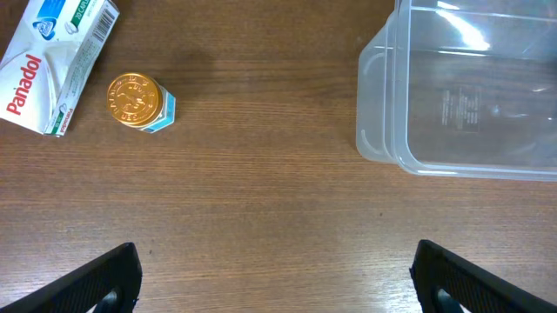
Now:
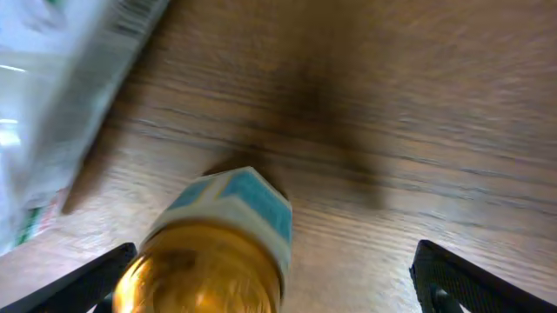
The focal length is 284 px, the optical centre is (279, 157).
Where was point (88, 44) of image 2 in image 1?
[86, 39]
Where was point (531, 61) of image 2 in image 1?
[246, 28]
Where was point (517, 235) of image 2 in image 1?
[270, 90]
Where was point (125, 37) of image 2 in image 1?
[98, 41]
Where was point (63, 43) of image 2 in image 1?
[79, 37]
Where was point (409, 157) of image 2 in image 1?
[218, 69]
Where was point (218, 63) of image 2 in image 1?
[136, 48]
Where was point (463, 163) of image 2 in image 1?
[238, 66]
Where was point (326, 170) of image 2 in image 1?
[187, 81]
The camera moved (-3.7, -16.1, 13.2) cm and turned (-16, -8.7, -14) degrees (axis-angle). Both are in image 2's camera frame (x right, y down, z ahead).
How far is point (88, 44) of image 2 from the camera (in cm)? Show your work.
In image 1: (86, 39)
Lens distortion: small
Corrected for the turn = (86, 39) rotated by (16, 8.7, 14) degrees = (160, -99)
Shift in y = -99 − 44 = -143 px
Pixels from centre = -99 − 157 = -256 px
Depth = (focal length × move down − pixels from centre × move ahead) ÷ shift = (284 × (-16.1) − (-256) × 13.2) ÷ (-143) = (-4572.4 − (-3379.2)) ÷ (-143) = -1193.2 ÷ (-143) = 8.3 cm
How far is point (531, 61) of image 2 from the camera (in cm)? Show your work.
In image 1: (246, 28)
Lens distortion: small
Corrected for the turn = (246, 28) rotated by (16, 8.7, 14) degrees = (337, -84)
Shift in x = 337 − 531 = -194 px
Pixels from centre = 337 − 279 = 58 px
Depth = (focal length × move right − pixels from centre × move ahead) ÷ shift = (284 × (-3.7) − 58 × 13.2) ÷ (-194) = (-1050.8 − 765.6) ÷ (-194) = -1816.4 ÷ (-194) = 9.4 cm
